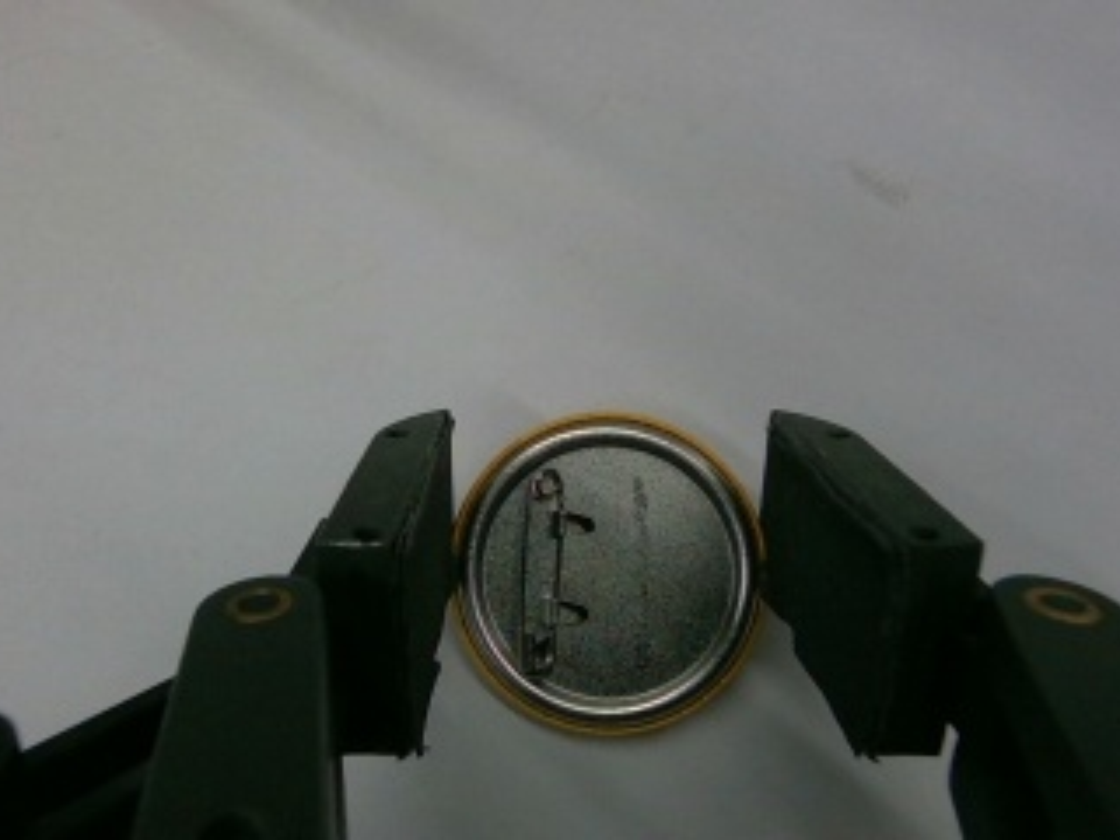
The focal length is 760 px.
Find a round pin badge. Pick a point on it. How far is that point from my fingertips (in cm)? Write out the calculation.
Where the fingertips would meet: pixel (601, 463), depth: about 11.2 cm
Round pin badge: pixel (642, 596), depth: about 9.0 cm
Forward = object depth - fingertip depth = 9.0 - 11.2 = -2.2 cm
Right of the fingertips: about 0.3 cm
Down from the fingertips: about 1.4 cm
Straight-line distance = sqrt(forward^2 + right^2 + down^2) = sqrt((-2.2)^2 + 0.3^2 + 1.4^2) = 2.6 cm
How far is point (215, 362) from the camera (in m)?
0.13
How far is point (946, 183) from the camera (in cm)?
13.7
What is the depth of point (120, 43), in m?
0.15
